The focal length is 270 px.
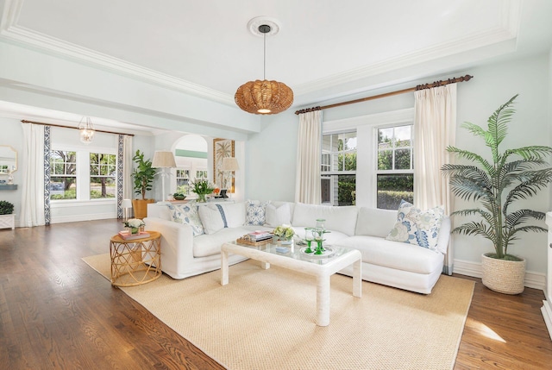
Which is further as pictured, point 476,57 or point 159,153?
point 159,153

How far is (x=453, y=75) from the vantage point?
11.8ft

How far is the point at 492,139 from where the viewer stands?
10.0ft

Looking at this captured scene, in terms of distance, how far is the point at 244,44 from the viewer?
322 centimetres

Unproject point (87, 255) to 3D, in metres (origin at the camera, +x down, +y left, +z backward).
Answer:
(1.11, 2.96, -4.31)

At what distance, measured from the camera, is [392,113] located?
4137 mm

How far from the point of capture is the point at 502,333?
2.17 meters

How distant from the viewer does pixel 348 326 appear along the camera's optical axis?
2252 millimetres

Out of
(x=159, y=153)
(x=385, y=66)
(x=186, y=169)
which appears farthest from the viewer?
(x=186, y=169)

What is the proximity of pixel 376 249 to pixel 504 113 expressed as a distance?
2.21m

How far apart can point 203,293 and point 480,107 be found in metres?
3.99

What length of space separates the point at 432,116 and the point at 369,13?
1.75 metres

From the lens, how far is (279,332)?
217 centimetres

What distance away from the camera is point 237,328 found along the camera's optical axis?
222cm

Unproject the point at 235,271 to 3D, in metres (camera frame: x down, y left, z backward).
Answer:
(1.13, 0.54, -3.60)

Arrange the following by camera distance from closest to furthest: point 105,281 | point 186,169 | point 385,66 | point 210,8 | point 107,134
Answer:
point 210,8, point 105,281, point 385,66, point 107,134, point 186,169

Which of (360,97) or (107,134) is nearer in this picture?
(360,97)

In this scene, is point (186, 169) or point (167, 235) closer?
point (167, 235)

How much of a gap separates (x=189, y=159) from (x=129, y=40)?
686 centimetres

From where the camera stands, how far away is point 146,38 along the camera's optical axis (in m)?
3.06

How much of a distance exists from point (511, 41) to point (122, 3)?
158 inches

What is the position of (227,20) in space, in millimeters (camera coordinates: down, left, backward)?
(-1648, 488, -2746)

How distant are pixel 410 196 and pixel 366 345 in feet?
8.85
